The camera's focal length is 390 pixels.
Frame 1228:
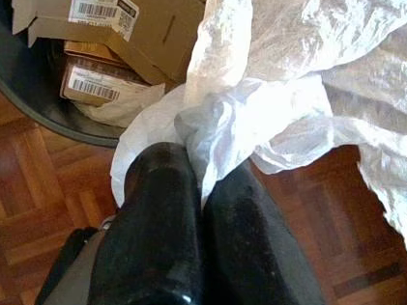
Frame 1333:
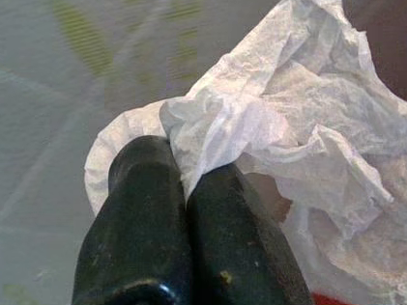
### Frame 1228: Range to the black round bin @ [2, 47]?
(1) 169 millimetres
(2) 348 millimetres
2

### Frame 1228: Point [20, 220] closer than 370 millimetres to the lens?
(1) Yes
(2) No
2

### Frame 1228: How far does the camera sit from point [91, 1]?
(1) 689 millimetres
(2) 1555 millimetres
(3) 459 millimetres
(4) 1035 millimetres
3

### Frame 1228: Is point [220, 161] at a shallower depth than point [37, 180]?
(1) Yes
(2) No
1

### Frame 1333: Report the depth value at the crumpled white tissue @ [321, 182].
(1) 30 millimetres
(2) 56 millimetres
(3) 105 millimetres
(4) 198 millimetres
3

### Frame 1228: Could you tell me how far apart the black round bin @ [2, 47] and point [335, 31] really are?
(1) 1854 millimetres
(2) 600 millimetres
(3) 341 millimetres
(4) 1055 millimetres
3

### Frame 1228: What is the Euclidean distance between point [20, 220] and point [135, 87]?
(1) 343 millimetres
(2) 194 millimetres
1

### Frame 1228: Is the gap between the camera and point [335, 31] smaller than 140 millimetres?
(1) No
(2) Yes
2

